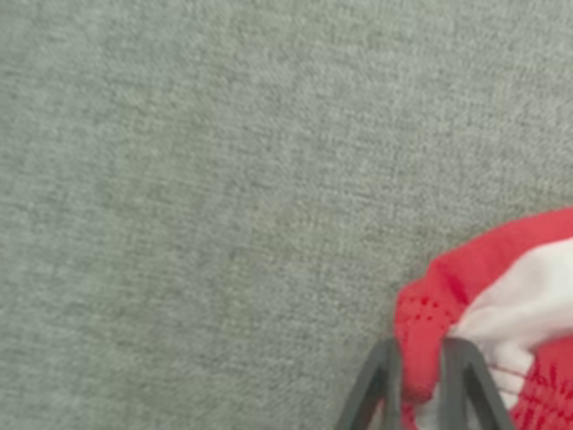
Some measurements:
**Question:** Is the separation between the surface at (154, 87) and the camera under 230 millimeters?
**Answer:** Yes

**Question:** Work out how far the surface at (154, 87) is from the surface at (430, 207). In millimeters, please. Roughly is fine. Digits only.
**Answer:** 51

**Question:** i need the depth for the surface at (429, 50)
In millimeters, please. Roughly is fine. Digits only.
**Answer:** 114

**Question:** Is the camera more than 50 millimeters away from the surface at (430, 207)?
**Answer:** Yes

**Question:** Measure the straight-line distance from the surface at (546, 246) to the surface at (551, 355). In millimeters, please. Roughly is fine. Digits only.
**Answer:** 18

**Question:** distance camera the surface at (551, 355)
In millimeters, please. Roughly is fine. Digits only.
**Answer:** 93

